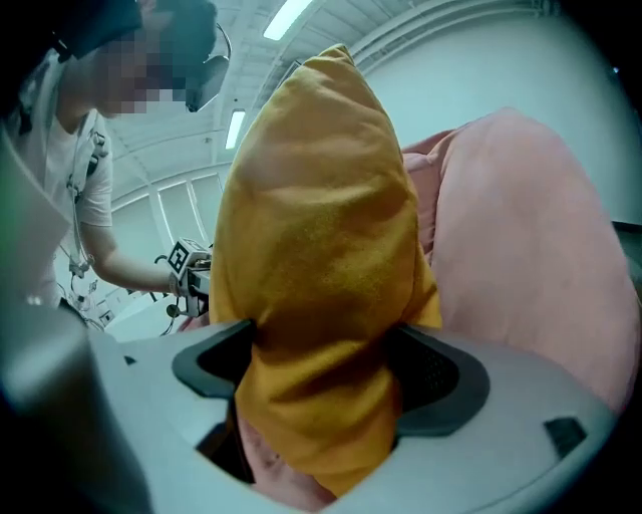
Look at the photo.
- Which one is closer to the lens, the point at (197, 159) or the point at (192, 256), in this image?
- The point at (192, 256).
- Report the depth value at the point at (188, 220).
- 3.04 m.
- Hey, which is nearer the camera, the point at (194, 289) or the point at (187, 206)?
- The point at (194, 289).
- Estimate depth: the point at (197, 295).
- 0.25 m.
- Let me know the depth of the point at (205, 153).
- 2.60 m.
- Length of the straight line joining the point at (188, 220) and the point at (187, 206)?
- 0.36 m.
